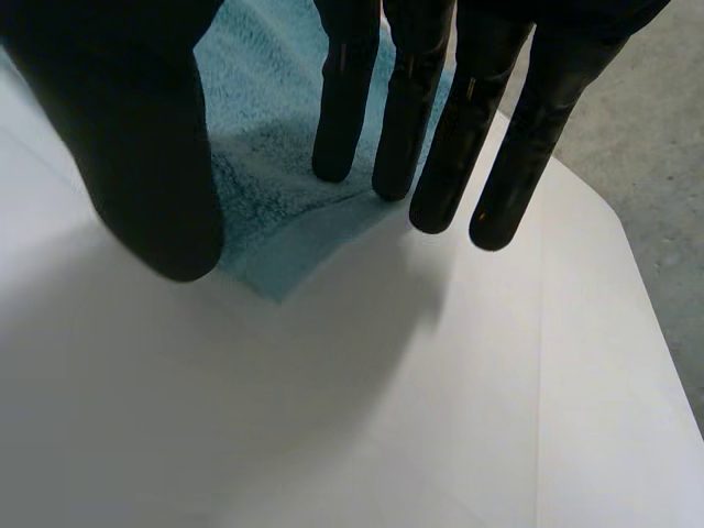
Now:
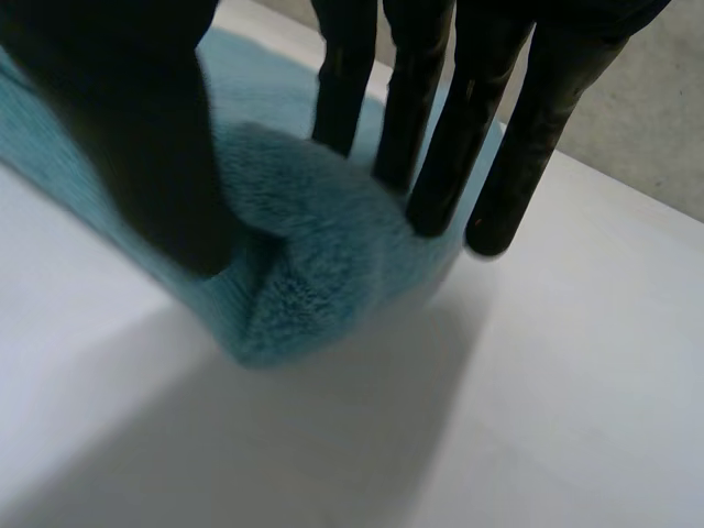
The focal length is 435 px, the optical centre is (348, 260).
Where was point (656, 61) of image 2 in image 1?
out of view
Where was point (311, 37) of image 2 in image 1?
out of view
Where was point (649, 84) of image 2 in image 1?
out of view
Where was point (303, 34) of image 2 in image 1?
out of view
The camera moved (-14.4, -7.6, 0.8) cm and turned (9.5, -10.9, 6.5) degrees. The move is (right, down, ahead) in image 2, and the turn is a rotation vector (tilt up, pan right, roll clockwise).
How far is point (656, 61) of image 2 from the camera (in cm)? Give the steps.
In image 1: out of view, so can't triangulate
Estimated depth ≈ 50.3 cm
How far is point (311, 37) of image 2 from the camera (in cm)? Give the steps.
In image 1: out of view, so can't triangulate
Estimated depth ≈ 65.6 cm
